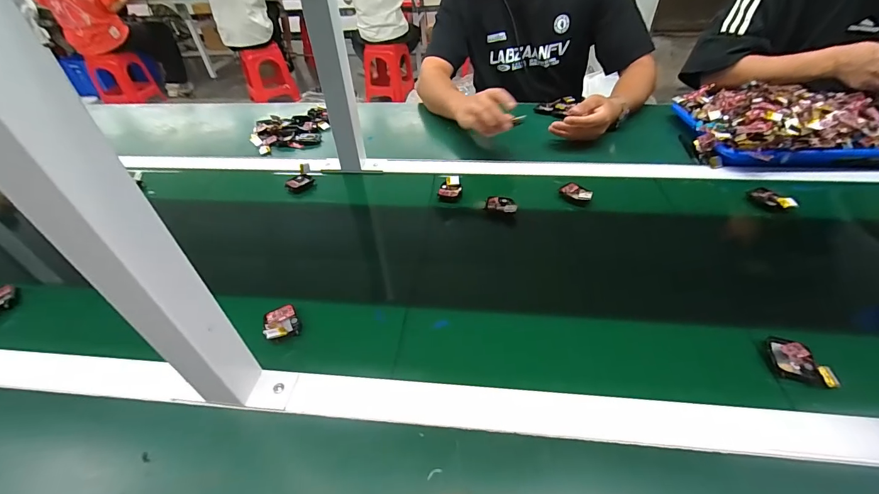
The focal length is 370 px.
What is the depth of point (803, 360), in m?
0.361
